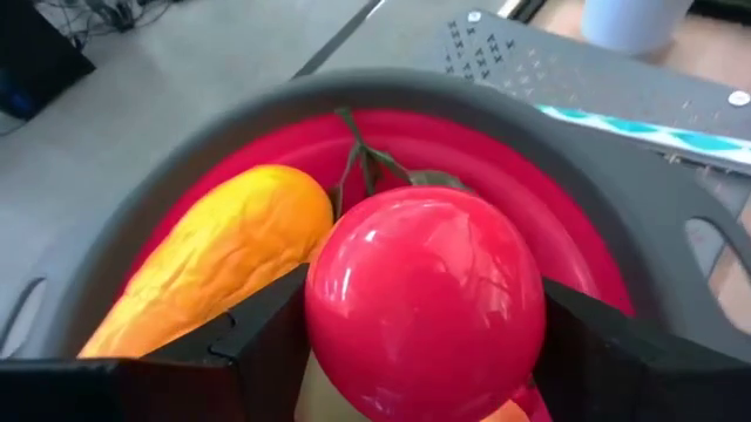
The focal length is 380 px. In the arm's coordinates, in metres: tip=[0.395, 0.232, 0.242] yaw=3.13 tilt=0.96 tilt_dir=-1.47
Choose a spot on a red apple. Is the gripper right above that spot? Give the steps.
Red apple: at (425, 311)
Spot straight below the gripper: (413, 280)
Offset right in the image ≈ 0.004 m
Offset up in the image ≈ -0.021 m
Image right, in the arm's axes = (cos(yaw), sin(yaw)) = (cos(3.13), sin(3.13)) = (-1.000, 0.012)
Image up, in the arm's axes = (-sin(yaw), cos(yaw)) = (-0.012, -1.000)
Move = offset right × image right + offset up × image up = 0.004 × (-1.000, 0.012) + (-0.021) × (-0.012, -1.000) = (-0.004, 0.021) m
Target = tip + move = (0.395, 0.232) + (-0.004, 0.021) = (0.391, 0.253) m
Distance to move = √((-0.004)² + 0.021²) = 0.021 m
Lined up (within 0.02 m)? 0.021 ≥ 0.02, so no
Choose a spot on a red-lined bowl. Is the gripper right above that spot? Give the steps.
Red-lined bowl: at (657, 223)
Spot straight below the gripper: (413, 280)
Offset right in the image ≈ 0.072 m
Offset up in the image ≈ 0.014 m
Image right, in the arm's axes = (cos(yaw), sin(yaw)) = (cos(3.13), sin(3.13)) = (-1.000, 0.012)
Image up, in the arm's axes = (-sin(yaw), cos(yaw)) = (-0.012, -1.000)
Move = offset right × image right + offset up × image up = 0.072 × (-1.000, 0.012) + 0.014 × (-0.012, -1.000) = (-0.072, -0.013) m
Target = tip + move = (0.395, 0.232) + (-0.072, -0.013) = (0.323, 0.219) m
Distance to move = √((-0.072)² + (-0.013)²) = 0.073 m
Lined up (within 0.02 m)? 0.073 ≥ 0.02, so no
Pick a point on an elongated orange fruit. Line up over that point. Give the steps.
Elongated orange fruit: at (223, 264)
Spot straight below the gripper: (413, 280)
Offset right in the image ≈ -0.065 m
Offset up in the image ≈ 0.013 m
Image right, in the arm's axes = (cos(yaw), sin(yaw)) = (cos(3.13), sin(3.13)) = (-1.000, 0.012)
Image up, in the arm's axes = (-sin(yaw), cos(yaw)) = (-0.012, -1.000)
Move = offset right × image right + offset up × image up = -0.065 × (-1.000, 0.012) + 0.013 × (-0.012, -1.000) = (0.065, -0.014) m
Target = tip + move = (0.395, 0.232) + (0.065, -0.014) = (0.460, 0.218) m
Distance to move = √(0.065² + (-0.014)²) = 0.066 m
Lined up before moving (within 0.02 m)? 0.066 ≥ 0.02, so no
